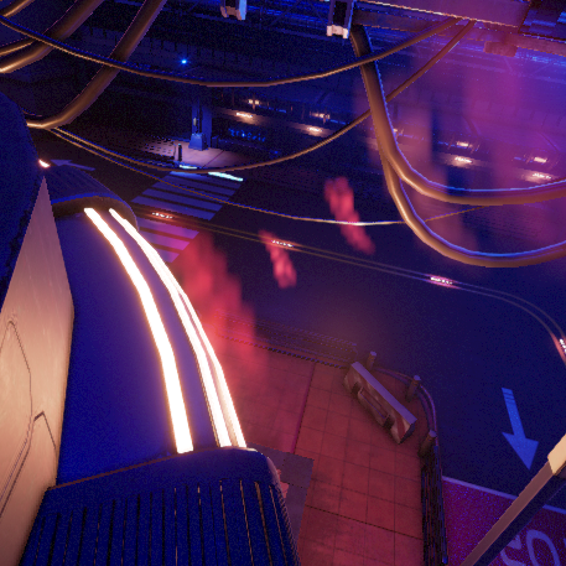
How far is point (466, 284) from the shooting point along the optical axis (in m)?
19.0

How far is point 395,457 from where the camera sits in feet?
38.3

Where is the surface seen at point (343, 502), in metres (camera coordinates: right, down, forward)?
(1.59, 5.49, 10.66)

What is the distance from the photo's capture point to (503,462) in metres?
12.1

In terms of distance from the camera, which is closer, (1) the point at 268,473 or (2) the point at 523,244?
(1) the point at 268,473

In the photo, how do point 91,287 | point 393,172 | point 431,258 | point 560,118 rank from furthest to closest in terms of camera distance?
point 560,118 > point 431,258 > point 393,172 > point 91,287

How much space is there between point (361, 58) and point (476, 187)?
2572 cm

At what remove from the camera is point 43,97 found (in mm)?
26130

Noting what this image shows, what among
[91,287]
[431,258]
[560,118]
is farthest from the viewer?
[560,118]

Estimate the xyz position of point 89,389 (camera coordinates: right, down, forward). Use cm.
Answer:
(-70, 38, 155)

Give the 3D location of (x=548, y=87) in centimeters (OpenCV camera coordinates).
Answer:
(1543, -1139, 2097)

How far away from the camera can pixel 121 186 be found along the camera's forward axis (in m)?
23.0

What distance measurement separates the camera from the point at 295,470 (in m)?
11.1

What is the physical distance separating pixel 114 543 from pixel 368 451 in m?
11.8

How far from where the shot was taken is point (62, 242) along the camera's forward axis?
7.30ft

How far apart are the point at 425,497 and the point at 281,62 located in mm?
24203

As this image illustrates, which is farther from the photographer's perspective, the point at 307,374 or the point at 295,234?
the point at 295,234

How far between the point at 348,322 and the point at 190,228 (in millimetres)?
9511

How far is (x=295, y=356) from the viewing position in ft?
46.4

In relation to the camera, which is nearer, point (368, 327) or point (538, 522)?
point (538, 522)

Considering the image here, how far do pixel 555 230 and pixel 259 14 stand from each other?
22847 mm

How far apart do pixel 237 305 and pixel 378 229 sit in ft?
33.9

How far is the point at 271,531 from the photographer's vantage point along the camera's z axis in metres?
1.23
